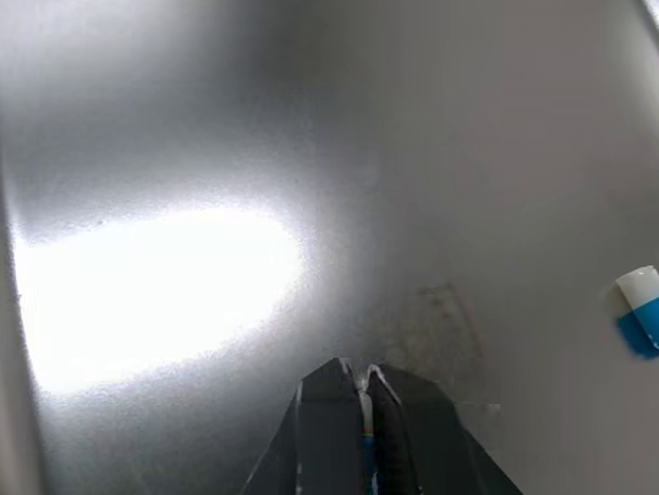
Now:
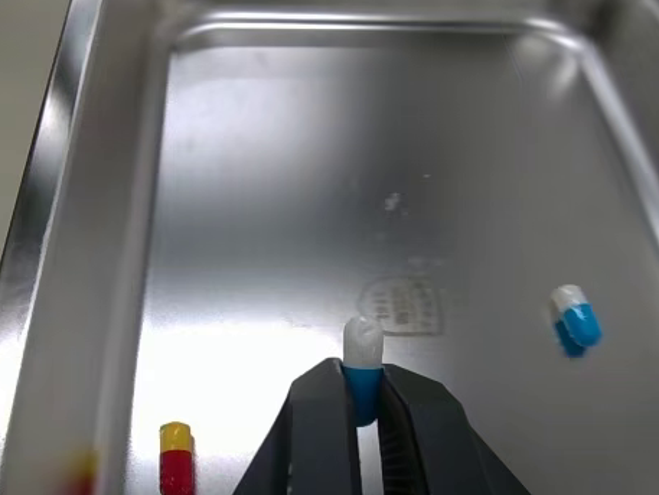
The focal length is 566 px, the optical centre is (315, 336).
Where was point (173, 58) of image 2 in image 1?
out of view
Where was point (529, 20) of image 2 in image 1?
out of view
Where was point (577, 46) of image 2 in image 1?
out of view
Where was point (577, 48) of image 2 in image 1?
out of view
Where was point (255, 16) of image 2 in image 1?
out of view
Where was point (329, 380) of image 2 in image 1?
on the gripper
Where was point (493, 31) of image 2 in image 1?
out of view
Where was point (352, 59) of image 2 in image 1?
out of view
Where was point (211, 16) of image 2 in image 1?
out of view
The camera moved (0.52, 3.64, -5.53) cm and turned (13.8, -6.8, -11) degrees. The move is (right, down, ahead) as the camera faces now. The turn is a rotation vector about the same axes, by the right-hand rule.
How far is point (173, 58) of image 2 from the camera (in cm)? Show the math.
Same point in image 1: out of view, so can't triangulate
Depth: about 21.0 cm
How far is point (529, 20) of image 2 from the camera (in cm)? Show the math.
Same point in image 1: out of view, so can't triangulate
Depth: about 23.2 cm
